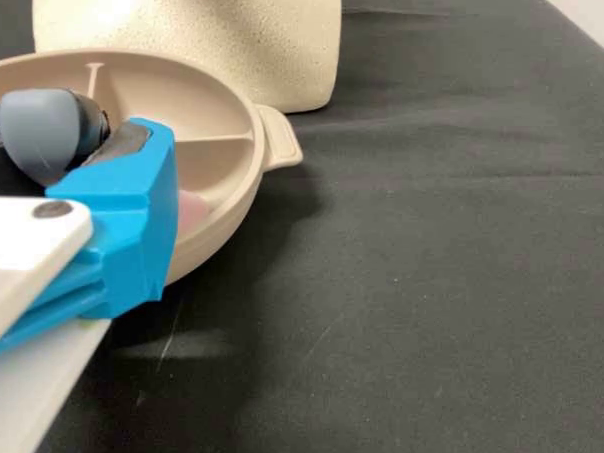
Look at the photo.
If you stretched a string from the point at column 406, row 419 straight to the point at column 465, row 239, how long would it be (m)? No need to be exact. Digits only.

0.11

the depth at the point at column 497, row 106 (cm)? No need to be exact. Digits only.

33

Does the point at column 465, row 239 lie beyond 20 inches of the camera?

no

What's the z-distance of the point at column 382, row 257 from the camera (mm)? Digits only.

223

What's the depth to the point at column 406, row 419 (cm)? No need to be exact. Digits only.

17

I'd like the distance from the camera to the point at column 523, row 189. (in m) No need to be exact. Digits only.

0.26

